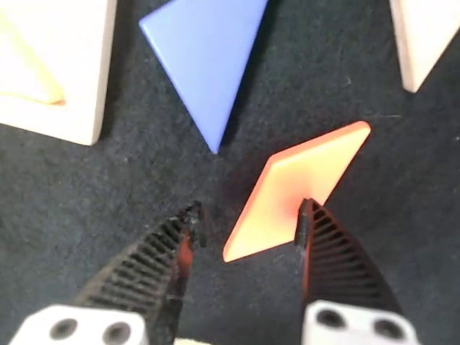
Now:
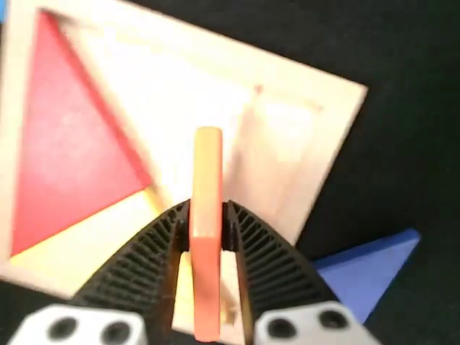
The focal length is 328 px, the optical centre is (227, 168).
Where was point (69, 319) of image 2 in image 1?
on the gripper
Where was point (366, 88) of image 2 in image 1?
out of view
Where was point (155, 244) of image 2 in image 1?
on the gripper
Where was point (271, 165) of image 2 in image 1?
out of view
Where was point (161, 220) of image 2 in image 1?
on the gripper
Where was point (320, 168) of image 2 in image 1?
out of view
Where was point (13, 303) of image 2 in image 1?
out of view
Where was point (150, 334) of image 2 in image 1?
on the gripper
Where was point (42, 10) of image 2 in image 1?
out of view
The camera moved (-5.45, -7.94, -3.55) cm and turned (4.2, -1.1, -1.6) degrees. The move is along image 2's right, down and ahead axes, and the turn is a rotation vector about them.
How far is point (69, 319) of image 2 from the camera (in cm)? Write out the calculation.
In image 1: it moves with the camera, so can't triangulate
Estimated depth ≈ 7.4 cm
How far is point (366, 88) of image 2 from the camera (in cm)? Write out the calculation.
In image 1: out of view, so can't triangulate
Estimated depth ≈ 12.1 cm
